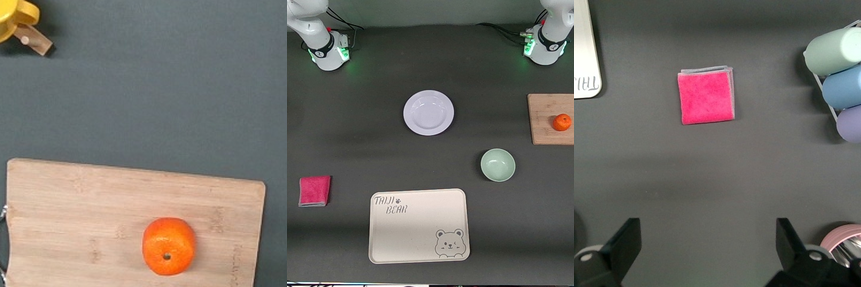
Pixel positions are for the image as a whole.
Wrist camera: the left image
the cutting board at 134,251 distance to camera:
58.9 cm
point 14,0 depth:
48.2 cm
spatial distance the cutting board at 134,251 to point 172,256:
8.1 cm
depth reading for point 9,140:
59.9 cm
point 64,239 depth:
59.9 cm
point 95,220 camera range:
59.0 cm
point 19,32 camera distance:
53.7 cm
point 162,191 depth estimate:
57.1 cm
